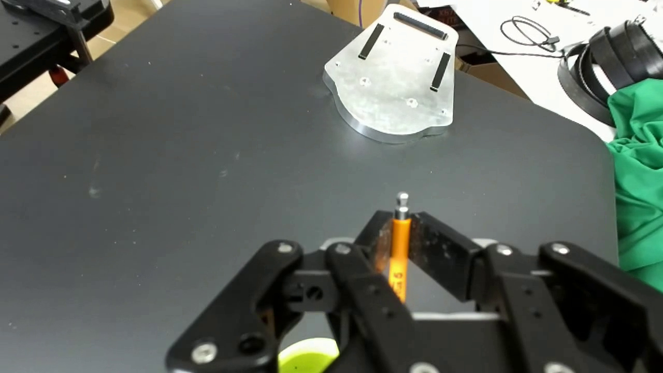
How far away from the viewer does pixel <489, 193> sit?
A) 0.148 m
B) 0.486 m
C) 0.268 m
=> B
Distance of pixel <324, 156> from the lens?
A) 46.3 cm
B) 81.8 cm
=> A
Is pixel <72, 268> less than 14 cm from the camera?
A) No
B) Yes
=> A
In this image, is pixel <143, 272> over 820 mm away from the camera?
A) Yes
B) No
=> B
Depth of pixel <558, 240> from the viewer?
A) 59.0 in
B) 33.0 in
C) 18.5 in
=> C
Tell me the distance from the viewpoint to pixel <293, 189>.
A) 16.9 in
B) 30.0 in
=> A
